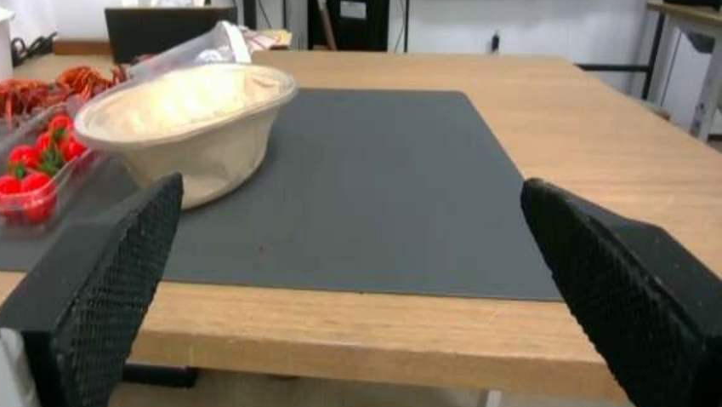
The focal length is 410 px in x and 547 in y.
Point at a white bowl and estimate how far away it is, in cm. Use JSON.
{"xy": [218, 149], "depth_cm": 33.0}
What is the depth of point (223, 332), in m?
0.25
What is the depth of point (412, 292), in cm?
27.0
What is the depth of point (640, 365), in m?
0.08
